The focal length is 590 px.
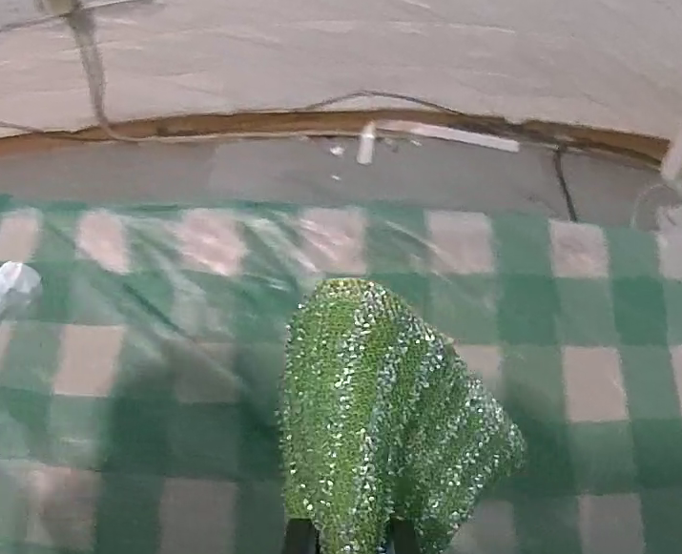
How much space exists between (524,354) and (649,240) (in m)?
0.09

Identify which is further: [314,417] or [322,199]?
[322,199]

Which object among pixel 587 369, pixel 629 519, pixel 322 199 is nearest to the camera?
pixel 629 519

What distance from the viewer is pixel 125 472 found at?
0.23 meters

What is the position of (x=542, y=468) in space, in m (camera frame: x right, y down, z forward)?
(0.087, 0.079, 0.231)

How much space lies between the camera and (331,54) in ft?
2.57

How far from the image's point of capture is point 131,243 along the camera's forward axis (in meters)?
0.28

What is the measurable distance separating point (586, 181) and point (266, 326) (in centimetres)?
70.2

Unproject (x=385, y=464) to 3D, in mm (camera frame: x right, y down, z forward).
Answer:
(9, 37, 111)

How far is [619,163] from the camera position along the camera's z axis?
83.9 cm

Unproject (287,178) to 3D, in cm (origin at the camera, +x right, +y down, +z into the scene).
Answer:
(-7.6, -14.2, 83.8)

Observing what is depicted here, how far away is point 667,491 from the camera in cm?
22.2

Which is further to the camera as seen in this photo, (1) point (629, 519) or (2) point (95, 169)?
(2) point (95, 169)

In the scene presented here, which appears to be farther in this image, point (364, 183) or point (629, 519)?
point (364, 183)

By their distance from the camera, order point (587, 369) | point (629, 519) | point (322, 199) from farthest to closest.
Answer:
point (322, 199), point (587, 369), point (629, 519)

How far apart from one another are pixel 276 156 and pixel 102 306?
2.055ft

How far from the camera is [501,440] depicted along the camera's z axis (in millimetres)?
130

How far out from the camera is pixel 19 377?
9.64 inches

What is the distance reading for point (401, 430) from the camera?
0.385 feet

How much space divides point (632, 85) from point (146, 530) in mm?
830

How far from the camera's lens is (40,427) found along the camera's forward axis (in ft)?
0.77

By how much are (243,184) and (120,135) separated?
25.0cm

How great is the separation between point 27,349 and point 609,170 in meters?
0.83
